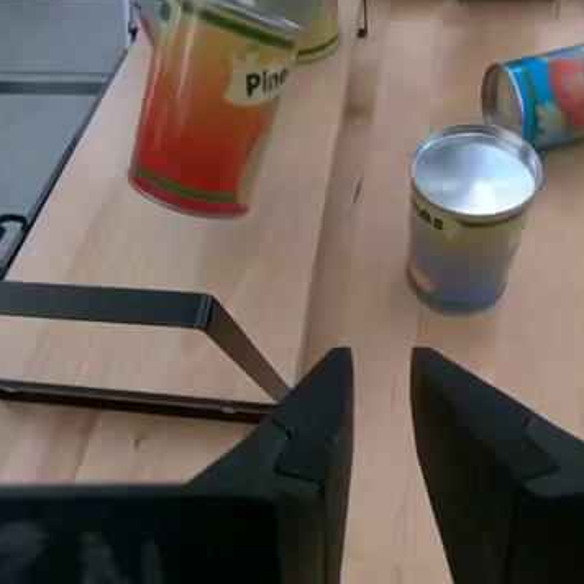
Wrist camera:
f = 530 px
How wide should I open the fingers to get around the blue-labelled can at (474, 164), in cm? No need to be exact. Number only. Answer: 6
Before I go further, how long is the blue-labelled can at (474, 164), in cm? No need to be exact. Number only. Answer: 11
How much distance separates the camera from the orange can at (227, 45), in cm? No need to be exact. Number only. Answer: 24
